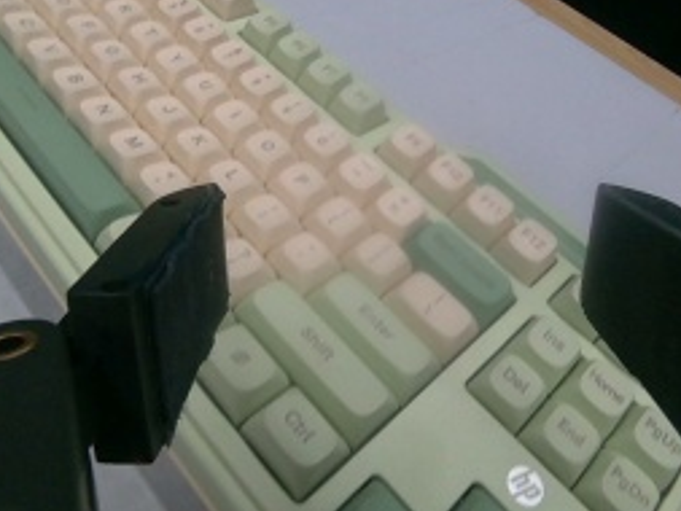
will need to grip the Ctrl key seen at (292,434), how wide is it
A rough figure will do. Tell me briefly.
Around 22 mm, I'd say.
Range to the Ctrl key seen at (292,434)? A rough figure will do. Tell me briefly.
I'd say 142 mm.
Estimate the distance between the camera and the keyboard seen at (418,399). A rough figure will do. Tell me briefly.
Approximately 162 mm.
